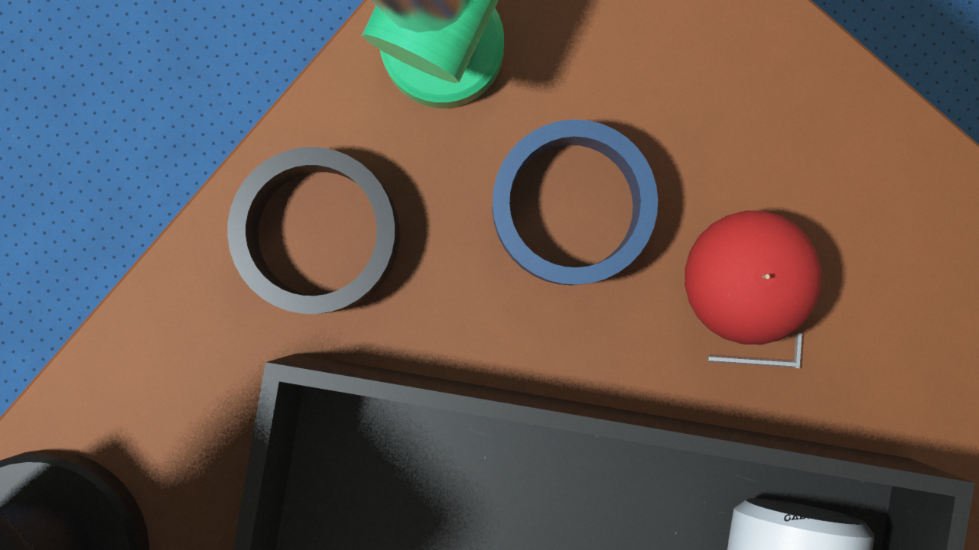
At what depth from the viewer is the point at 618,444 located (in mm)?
898

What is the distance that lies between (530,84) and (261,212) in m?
0.182

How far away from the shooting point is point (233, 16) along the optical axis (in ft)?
5.578

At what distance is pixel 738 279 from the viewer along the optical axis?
32.72 inches

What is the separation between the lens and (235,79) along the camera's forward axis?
1.699m

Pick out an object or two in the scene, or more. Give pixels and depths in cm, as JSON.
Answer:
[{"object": "hex key", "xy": [764, 361], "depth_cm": 89.8}]

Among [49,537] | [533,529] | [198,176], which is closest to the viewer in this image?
[49,537]

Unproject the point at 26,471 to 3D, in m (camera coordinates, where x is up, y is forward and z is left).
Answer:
(-0.115, 0.865, 0.271)

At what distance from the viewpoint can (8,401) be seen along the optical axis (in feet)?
5.555

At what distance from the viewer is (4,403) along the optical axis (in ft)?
5.555

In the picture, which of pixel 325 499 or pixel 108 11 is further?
pixel 108 11

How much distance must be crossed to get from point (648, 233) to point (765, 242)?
6.7cm

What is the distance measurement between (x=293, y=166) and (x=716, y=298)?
0.835 ft

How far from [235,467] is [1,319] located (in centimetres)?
89.4

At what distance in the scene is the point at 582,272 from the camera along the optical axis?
0.854 m

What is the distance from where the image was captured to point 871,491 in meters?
0.897

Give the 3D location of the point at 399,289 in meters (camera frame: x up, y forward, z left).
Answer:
(-0.009, 0.902, 0.055)

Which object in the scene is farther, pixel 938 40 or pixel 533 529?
pixel 938 40
